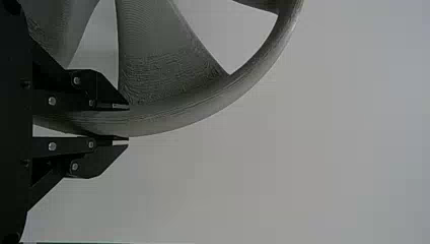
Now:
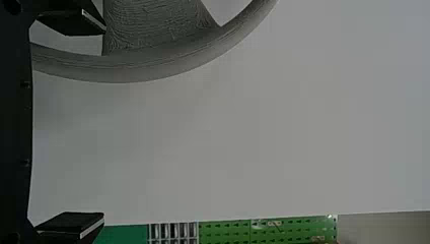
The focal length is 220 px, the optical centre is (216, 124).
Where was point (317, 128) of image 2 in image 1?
[283, 175]
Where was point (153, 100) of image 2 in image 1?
[162, 150]
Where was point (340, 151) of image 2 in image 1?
[301, 194]
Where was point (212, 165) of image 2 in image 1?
[202, 200]
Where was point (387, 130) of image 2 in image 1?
[339, 178]
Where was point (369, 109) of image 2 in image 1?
[323, 161]
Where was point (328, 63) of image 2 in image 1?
[289, 127]
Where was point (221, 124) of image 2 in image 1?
[209, 169]
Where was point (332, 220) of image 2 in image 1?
out of view
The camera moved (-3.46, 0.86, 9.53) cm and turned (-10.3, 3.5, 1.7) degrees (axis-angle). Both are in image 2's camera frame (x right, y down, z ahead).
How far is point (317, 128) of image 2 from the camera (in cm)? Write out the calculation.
Same point in image 1: (283, 175)
Lens distortion: small
With the camera's turn undone = (283, 175) rotated by (10.3, -3.5, -1.7) degrees = (268, 132)
Shift in x = 268 - 317 = -49 px
Pixels from centre = 268 - 216 = 52 px
Depth = (focal length × move right - pixels from centre × move ahead) / shift = (220 × (-3.46) - 52 × 9.53) / (-49) = (-761.2 - 495.56) / (-49) = -1256.76 / (-49) = 25.6 cm
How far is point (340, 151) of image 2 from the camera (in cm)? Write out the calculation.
Same point in image 1: (301, 194)
Lens distortion: small
With the camera's turn undone = (301, 194) rotated by (10.3, -3.5, -1.7) degrees = (284, 149)
Shift in x = 284 - 340 = -56 px
Pixels from centre = 284 - 216 = 68 px
Depth = (focal length × move right - pixels from centre × move ahead) / shift = (220 × (-3.46) - 68 × 9.53) / (-56) = (-761.2 - 648.04) / (-56) = -1409.24 / (-56) = 25.2 cm
